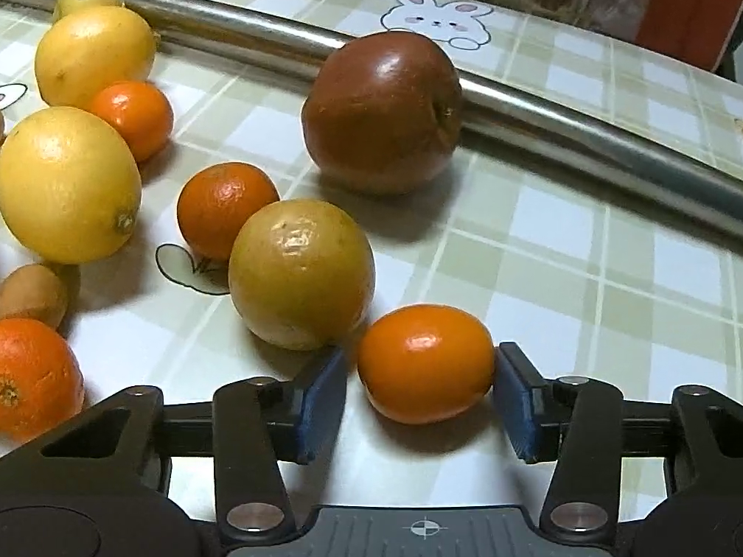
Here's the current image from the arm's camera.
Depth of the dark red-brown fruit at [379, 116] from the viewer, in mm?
187mm
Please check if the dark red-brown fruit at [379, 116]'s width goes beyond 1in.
yes
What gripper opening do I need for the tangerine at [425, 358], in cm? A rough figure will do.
4cm
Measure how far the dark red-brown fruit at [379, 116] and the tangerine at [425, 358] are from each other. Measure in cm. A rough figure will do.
9cm
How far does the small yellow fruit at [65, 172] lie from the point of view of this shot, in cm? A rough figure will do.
15cm
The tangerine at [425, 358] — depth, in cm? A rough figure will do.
14cm
